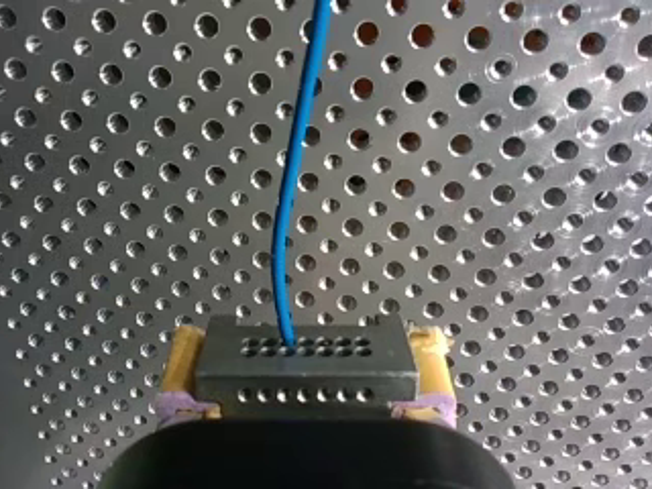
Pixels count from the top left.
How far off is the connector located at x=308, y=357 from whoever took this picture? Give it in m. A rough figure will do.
The connector located at x=308, y=357 has a depth from the camera of 0.12 m.

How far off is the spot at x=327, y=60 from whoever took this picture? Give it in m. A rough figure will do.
The spot at x=327, y=60 has a depth from the camera of 0.24 m.

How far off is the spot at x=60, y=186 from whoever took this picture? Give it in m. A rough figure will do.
The spot at x=60, y=186 has a depth from the camera of 0.27 m.

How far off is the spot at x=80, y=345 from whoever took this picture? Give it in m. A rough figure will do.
The spot at x=80, y=345 has a depth from the camera of 0.31 m.

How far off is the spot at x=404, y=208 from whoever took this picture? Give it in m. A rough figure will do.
The spot at x=404, y=208 has a depth from the camera of 0.26 m.

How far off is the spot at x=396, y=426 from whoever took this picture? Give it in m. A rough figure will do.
The spot at x=396, y=426 has a depth from the camera of 0.08 m.

